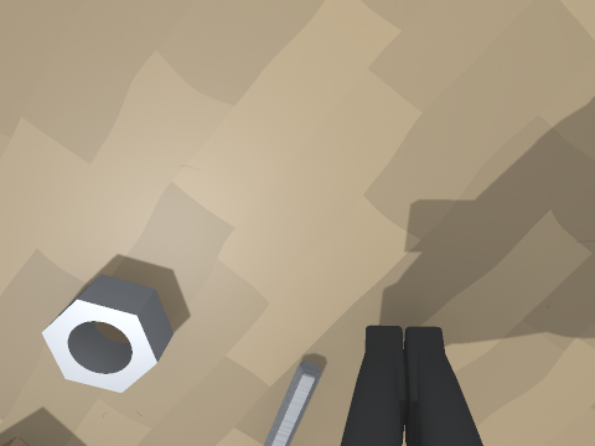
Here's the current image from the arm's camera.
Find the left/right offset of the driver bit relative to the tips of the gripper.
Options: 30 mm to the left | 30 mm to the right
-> 30 mm to the left
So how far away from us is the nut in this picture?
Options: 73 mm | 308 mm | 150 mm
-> 150 mm
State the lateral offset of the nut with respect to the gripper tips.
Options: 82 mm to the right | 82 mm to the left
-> 82 mm to the left
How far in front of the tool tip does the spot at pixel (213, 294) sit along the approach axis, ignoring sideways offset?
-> 11 mm
